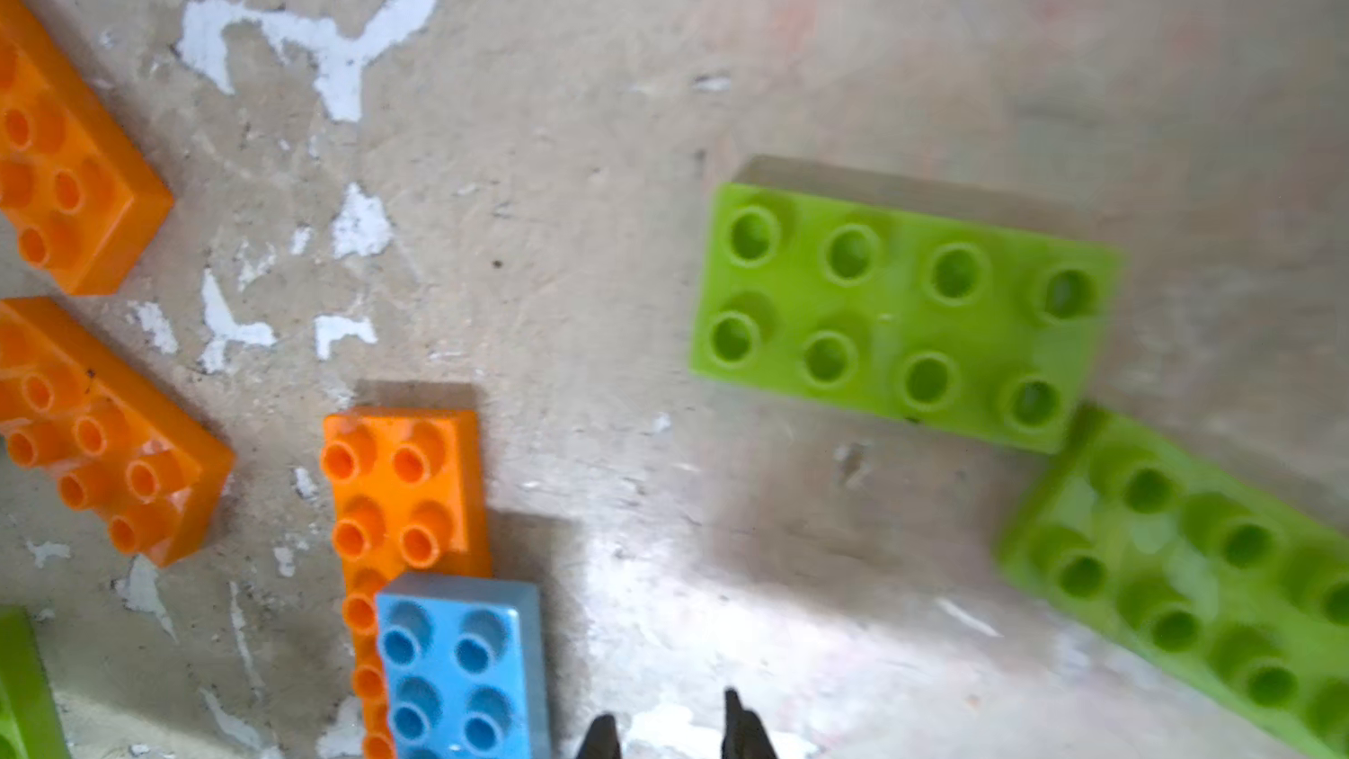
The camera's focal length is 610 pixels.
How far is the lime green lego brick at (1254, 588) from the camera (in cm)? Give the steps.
True span ≈ 3.1 cm
Opposite edges: (1197, 688), (1298, 512)
Span in the image = √((1298 - 1197)² + (688 - 512)²) = 203 px
Distance = focal length × true span / span in the image = 610 × 3.1 / 203 = 9.3 cm
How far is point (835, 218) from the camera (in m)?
0.100
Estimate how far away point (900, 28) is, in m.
0.101
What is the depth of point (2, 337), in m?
0.140
